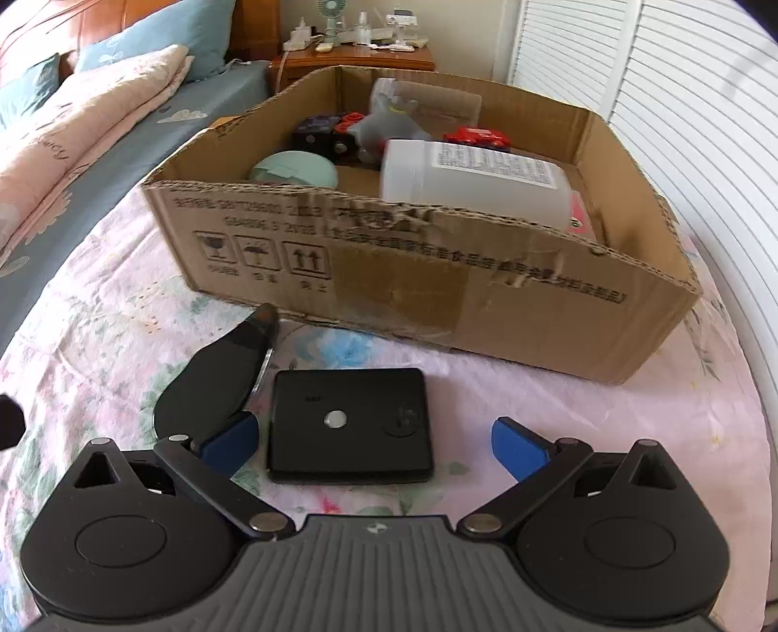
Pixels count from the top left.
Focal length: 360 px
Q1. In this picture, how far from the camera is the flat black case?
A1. ~0.145 metres

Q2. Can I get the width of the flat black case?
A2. ~0.067 metres

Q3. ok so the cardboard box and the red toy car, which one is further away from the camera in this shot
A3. the red toy car

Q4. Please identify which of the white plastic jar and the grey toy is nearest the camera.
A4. the white plastic jar

